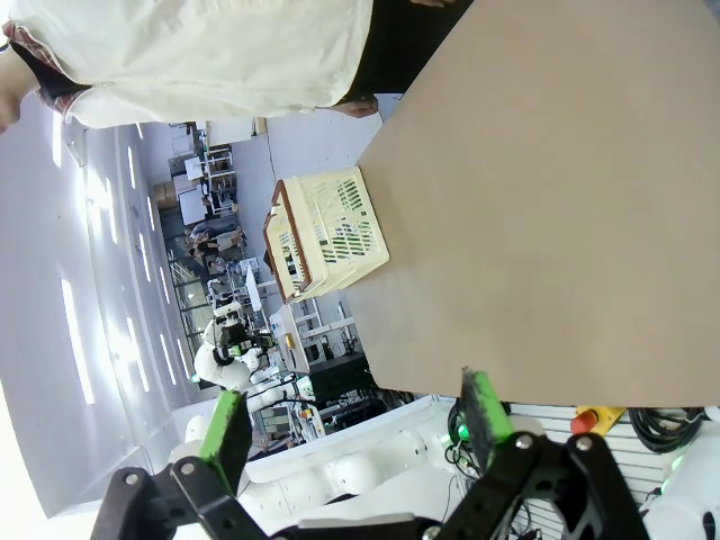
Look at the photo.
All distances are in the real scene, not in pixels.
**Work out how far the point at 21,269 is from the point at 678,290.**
Approximately 326.0 cm.

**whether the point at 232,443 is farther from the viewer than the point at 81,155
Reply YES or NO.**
NO.

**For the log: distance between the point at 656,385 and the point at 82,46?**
Approximately 94.6 cm.

